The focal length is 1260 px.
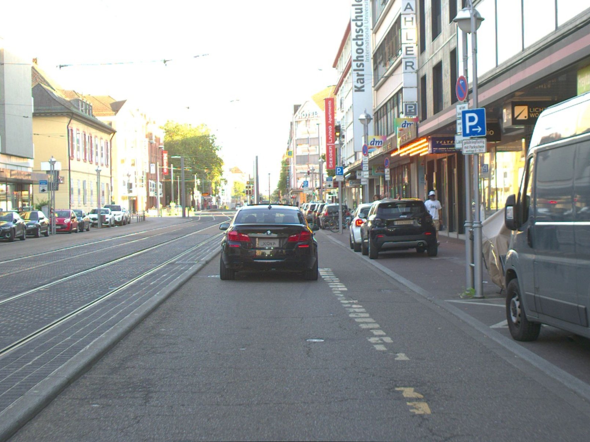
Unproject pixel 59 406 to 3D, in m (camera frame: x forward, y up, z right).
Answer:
(9.33, -1.36, -1.74)

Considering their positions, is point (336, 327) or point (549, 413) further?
point (336, 327)

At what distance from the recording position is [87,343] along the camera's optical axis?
1283 cm

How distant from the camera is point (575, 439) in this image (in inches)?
318

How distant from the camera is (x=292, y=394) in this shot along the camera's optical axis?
32.6 ft

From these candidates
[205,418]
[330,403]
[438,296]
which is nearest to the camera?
[205,418]

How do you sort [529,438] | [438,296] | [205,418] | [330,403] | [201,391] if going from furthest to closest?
1. [438,296]
2. [201,391]
3. [330,403]
4. [205,418]
5. [529,438]

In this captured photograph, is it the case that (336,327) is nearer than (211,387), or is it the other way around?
(211,387)

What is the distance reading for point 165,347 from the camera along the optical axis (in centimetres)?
1318

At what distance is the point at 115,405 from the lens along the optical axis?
31.1 ft

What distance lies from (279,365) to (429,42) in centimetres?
4332

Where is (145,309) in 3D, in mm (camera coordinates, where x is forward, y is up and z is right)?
(16795, -1168, -1990)

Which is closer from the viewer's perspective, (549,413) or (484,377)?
(549,413)

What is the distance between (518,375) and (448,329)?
3.77 meters

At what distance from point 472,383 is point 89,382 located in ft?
10.6

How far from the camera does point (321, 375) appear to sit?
10975mm

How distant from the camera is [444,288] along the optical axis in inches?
841

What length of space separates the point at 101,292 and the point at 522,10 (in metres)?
17.0

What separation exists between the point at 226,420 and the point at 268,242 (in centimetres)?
1428

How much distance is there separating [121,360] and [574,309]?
14.0 ft

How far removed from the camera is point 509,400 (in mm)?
9665

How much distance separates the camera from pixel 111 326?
1458 cm

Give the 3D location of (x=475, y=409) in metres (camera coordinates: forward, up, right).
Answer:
(9.29, -1.38, 1.32)
